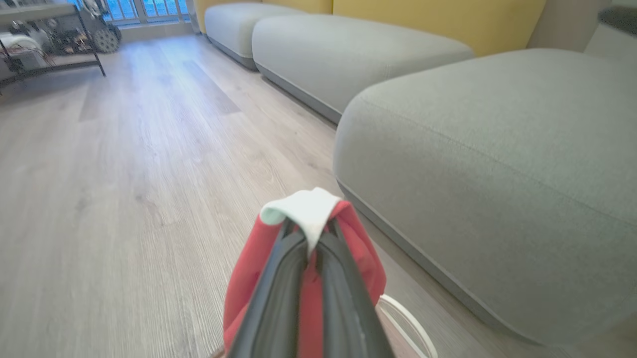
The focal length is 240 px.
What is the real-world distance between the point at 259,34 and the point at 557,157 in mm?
1514

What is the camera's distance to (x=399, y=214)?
19.26 inches

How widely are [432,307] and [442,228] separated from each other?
219 mm

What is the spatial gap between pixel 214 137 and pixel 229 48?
121.3 cm

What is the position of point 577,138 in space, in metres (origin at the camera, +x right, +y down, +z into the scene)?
(0.384, -0.047, 0.338)

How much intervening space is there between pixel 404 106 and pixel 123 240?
766 mm

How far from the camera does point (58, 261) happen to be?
0.573 meters

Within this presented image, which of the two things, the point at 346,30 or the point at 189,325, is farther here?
the point at 346,30

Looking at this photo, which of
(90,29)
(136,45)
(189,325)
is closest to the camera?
(189,325)

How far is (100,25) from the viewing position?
2.172m

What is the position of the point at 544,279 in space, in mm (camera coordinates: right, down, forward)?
(308, 147, 311)

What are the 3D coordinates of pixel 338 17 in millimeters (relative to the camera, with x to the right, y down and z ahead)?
(123, -865, 1357)

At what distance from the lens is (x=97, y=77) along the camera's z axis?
1.668 meters

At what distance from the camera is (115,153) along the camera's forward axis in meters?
0.941

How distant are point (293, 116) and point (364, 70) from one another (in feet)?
1.591

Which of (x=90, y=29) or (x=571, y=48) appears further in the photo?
(x=90, y=29)

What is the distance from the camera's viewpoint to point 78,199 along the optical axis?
0.743 m

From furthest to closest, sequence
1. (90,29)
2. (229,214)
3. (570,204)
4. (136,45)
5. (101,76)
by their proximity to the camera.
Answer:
1. (136,45)
2. (90,29)
3. (101,76)
4. (229,214)
5. (570,204)

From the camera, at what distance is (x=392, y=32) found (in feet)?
3.337

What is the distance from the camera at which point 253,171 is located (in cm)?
86.5

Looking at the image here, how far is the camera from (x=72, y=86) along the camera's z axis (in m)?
1.536

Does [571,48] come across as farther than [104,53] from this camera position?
No

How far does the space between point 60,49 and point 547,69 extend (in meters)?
3.499
